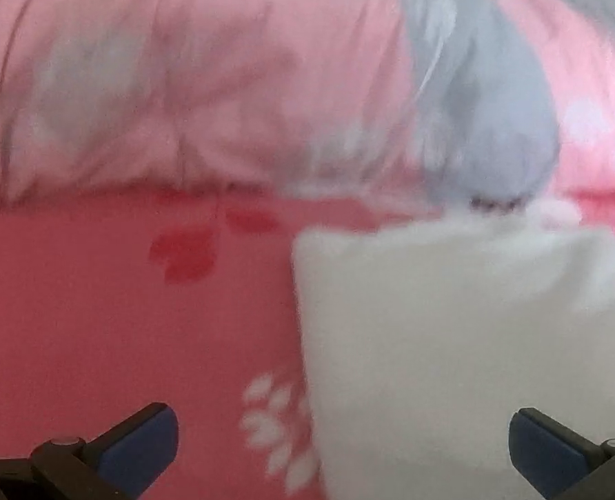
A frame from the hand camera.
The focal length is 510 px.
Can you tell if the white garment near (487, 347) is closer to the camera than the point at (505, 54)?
Yes
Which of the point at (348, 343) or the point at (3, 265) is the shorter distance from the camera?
The point at (348, 343)
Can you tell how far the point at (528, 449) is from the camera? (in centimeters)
11.2 centimeters
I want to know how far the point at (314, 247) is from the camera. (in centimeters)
32.1 centimeters
